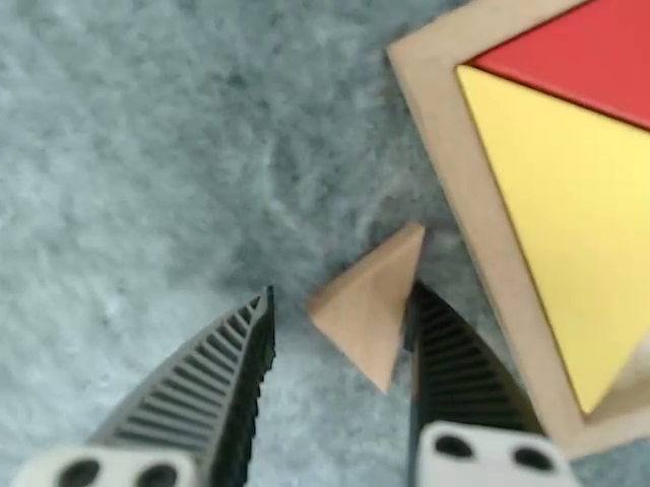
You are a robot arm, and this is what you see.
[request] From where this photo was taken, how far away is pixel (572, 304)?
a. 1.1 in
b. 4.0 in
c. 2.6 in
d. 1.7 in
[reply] b
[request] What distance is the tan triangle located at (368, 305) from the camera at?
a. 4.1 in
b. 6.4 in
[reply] a
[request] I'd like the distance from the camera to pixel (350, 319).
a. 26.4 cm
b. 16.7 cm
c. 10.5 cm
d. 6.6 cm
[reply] c
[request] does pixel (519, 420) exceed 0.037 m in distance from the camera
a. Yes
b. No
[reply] a
